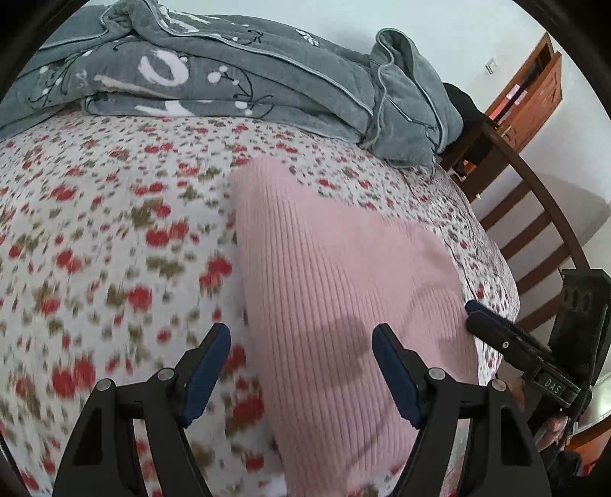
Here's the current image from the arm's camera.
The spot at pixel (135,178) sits 8.0 inches from the camera.
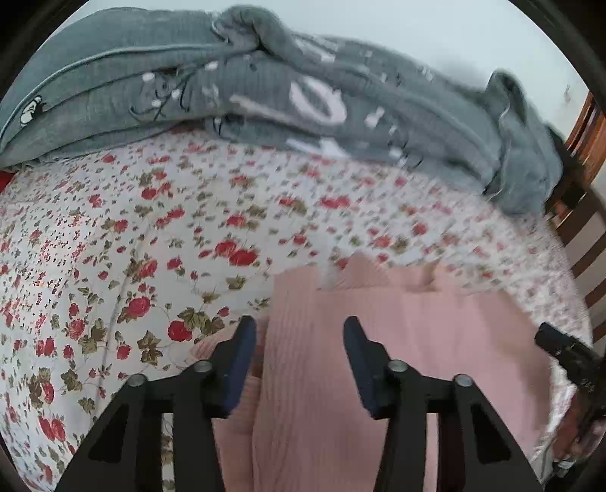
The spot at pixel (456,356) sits 6.4 inches from the camera.
